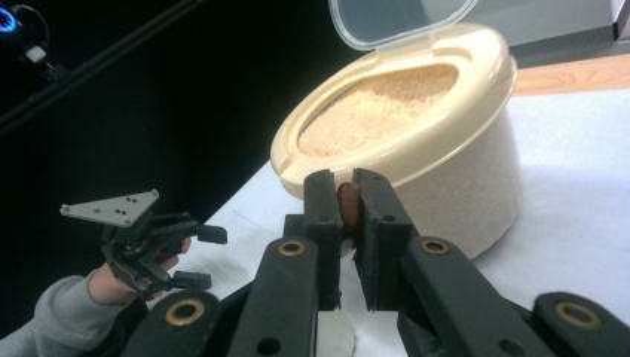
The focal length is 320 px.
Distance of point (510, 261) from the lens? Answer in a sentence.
Point (510, 261) appears at a camera distance of 25.5 centimeters.
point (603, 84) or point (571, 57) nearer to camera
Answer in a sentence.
In this photo, of point (603, 84) and point (571, 57), the one closer to the camera is point (603, 84).
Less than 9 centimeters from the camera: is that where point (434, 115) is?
No.
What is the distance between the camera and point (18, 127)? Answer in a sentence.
The estimated depth of point (18, 127) from the camera is 89.8 centimeters.
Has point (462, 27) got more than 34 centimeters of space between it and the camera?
No.
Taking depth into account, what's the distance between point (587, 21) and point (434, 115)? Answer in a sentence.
In the real scene, point (587, 21) and point (434, 115) are separated by 181.6 centimeters, point to point.
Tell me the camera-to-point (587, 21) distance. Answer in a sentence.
Point (587, 21) appears at a camera distance of 143.2 centimeters.
